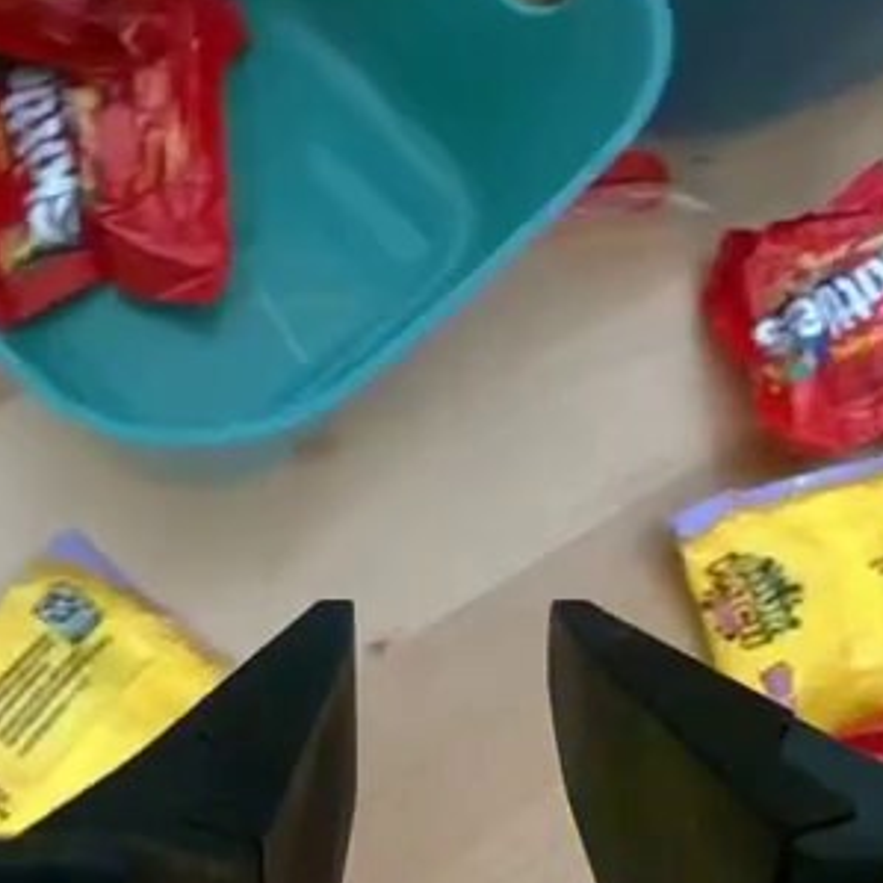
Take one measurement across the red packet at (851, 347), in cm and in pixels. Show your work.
True span ≈ 6.3 cm
Edges: (824, 214), (870, 440)
Span in the image = √((870 - 824)² + (440 - 214)²) = 231 px
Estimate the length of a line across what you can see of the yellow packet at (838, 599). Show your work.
True span ≈ 6.1 cm
Edges: (804, 475), (870, 714)
Span in the image = √((870 - 804)² + (714 - 475)²) = 248 px
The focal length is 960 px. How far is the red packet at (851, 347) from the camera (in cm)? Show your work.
Distance from the camera = focal length · true span / span in the image = 960 · 6.3 / 231 = 26.2 cm
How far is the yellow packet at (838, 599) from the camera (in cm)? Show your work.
Distance from the camera = focal length · true span / span in the image = 960 · 6.1 / 248 = 23.6 cm
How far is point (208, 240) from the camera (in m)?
0.221
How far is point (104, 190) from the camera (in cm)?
21.6
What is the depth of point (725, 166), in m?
0.274
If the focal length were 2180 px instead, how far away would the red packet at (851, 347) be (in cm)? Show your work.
Distance from the camera = focal length · true span / span in the image = 2180 · 6.3 / 231 = 59.5 cm
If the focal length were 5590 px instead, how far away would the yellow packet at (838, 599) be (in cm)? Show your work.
Distance from the camera = focal length · true span / span in the image = 5590 · 6.1 / 248 = 137.5 cm
